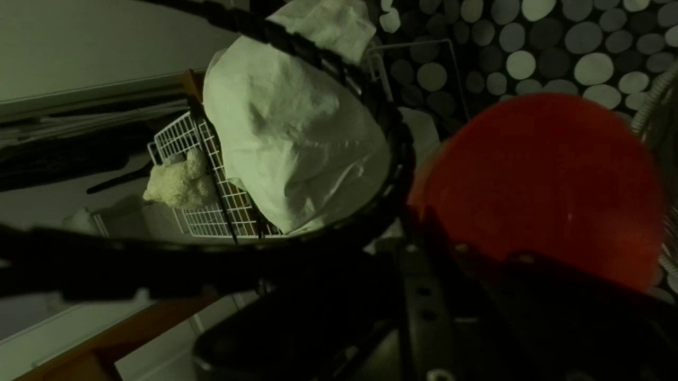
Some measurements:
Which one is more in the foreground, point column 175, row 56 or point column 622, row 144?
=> The nearer one is point column 622, row 144.
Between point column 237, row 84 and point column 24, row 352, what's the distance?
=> Best guess: 1.60 m.
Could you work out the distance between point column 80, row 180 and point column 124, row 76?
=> Roughly 0.65 m.
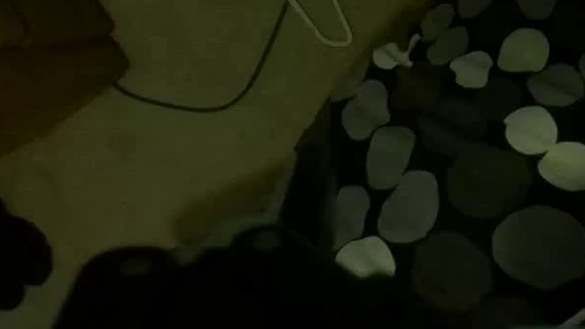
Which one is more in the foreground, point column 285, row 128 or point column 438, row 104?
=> The nearer one is point column 438, row 104.
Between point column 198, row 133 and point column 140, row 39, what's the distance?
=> Best guess: 0.25 m.
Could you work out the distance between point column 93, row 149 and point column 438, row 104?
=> Roughly 1.20 m.
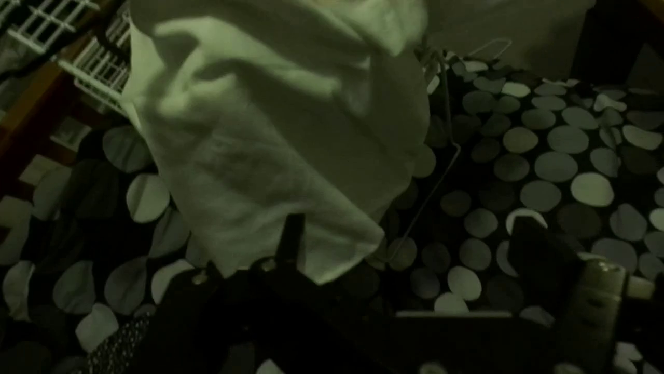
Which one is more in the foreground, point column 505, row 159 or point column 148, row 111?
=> The nearer one is point column 148, row 111.
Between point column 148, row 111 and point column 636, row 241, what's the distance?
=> Best guess: 0.49 m.
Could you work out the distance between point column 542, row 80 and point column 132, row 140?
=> Roughly 0.76 m.
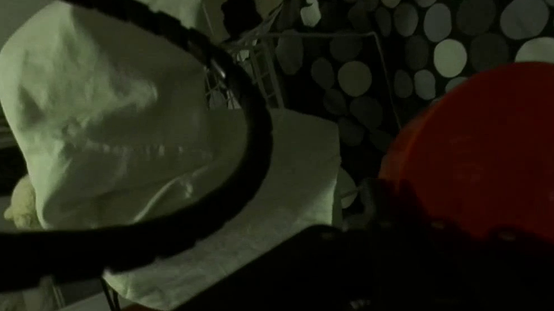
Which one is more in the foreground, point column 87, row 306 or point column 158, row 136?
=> The nearer one is point column 158, row 136.
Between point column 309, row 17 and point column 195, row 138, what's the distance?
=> Best guess: 0.39 m.
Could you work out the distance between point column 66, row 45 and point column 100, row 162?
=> Roughly 0.10 m.
